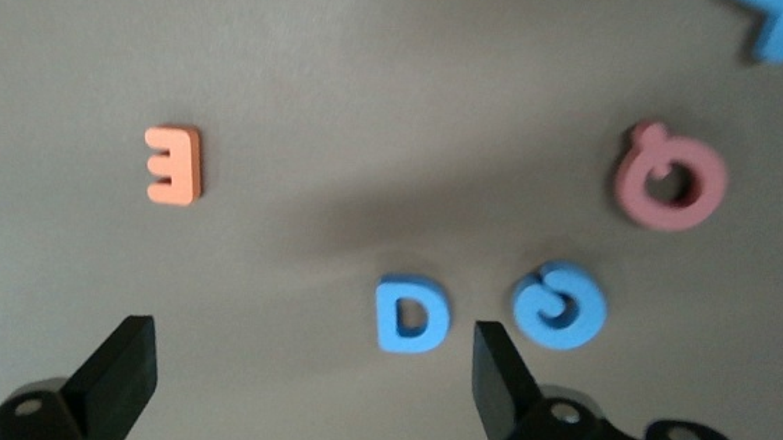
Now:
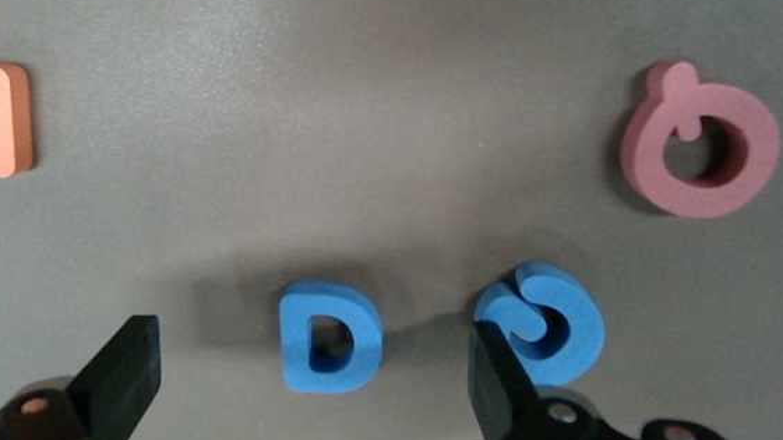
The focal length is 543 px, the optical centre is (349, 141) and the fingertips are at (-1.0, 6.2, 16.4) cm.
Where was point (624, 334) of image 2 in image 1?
[621, 313]
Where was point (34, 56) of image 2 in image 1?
[204, 120]
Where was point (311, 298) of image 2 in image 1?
[398, 285]
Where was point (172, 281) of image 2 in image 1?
[296, 273]
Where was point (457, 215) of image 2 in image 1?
[500, 228]
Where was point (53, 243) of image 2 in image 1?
[214, 249]
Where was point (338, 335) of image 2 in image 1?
[417, 311]
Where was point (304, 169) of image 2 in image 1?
[392, 196]
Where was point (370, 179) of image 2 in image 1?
[438, 203]
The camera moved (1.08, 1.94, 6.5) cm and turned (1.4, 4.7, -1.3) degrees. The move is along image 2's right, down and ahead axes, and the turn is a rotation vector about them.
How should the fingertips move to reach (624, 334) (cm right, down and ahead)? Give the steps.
In image 1: (621, 313)
Lens distortion: small
Corrected for the turn = (621, 313) rotated by (-1.4, -4.7, 1.3) degrees = (565, 327)
Parallax in x = 565 - 624 = -59 px
Pixels from centre = 565 - 349 = 216 px
Depth = (focal length · move right - pixels from centre · move ahead) / parallax = (543 · 1.08 - 216 · 6.5) / (-59) = (586.44 - 1404) / (-59) = -817.56 / (-59) = 13.9 cm
Right of the camera = (x - centre x) · depth / focal length = (624 - 349) · 13.9 / 543 = 7.0 cm
Down from the camera = (y - centre y) · depth / focal length = (334 - 141) · 13.9 / 543 = 4.9 cm
Offset = (right, down, depth) - fingertips = (7.0, 4.9, 13.9) - (-1.0, 6.2, 16.4) = (8.0, -1.3, -2.5) cm
Would closing now pinch that exact spot? no
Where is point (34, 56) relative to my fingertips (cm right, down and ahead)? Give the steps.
In image 1: (204, 120)
Lens distortion: small
Corrected for the turn = (204, 120) rotated by (-1.4, -4.7, 1.3) degrees = (156, 129)
Parallax in x = 156 - 34 = 122 px
Pixels from centre = 156 - 349 = -193 px
Depth = (focal length · move right - pixels from centre · move ahead) / parallax = (543 · 1.08 - (-193) · 6.5) / 122 = (586.44 - (-1254.5)) / 122 = 1840.94 / 122 = 15.1 cm
Right of the camera = (x - centre x) · depth / focal length = (34 - 349) · 15.1 / 543 = -8.8 cm
Down from the camera = (y - centre y) · depth / focal length = (56 - 141) · 15.1 / 543 = -2.4 cm
Offset = (right, down, depth) - fingertips = (-8.8, -2.4, 15.1) - (-1.0, 6.2, 16.4) = (-7.8, -8.6, -1.3) cm
Would closing now pinch that exact spot? no
